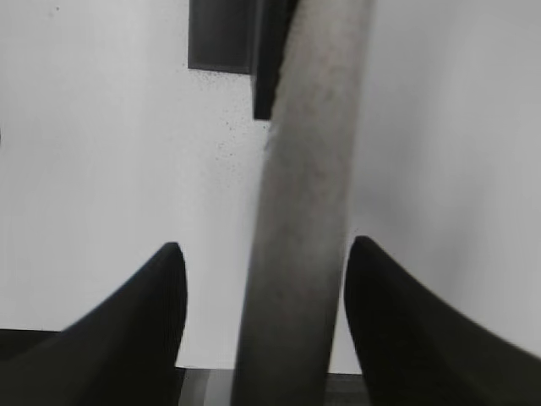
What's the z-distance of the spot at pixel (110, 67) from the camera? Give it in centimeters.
19.7 centimeters
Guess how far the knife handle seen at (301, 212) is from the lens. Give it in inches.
3.0 inches
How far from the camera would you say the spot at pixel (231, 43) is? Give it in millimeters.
192 millimeters
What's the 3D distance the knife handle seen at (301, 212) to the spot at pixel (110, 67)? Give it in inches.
6.3 inches
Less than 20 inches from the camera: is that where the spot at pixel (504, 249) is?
yes
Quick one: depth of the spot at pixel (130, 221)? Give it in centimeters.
22.6 centimeters
